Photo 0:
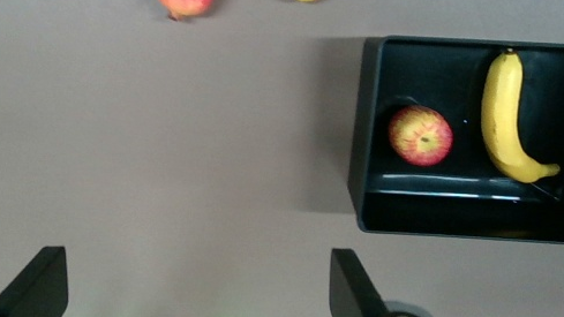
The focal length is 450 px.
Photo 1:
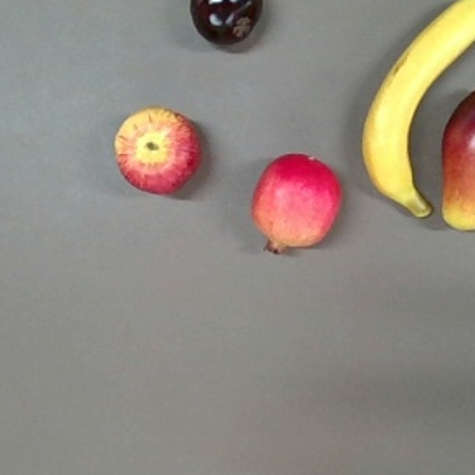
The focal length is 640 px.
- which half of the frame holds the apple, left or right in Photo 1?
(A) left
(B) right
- A
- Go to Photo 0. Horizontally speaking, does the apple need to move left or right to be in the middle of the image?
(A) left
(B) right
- A
